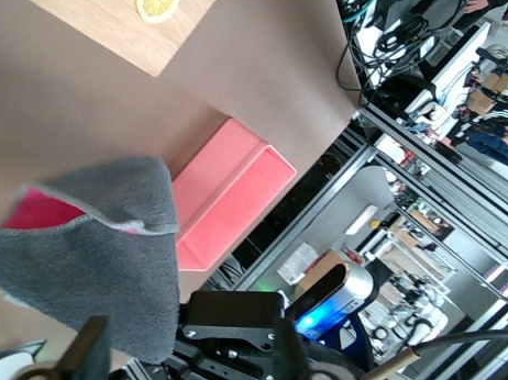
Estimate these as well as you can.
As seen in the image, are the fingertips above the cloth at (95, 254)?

No.

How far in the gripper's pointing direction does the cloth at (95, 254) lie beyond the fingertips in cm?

About 14.3 centimetres.

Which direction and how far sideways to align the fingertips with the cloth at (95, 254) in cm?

Probably 7.9 centimetres to the left.

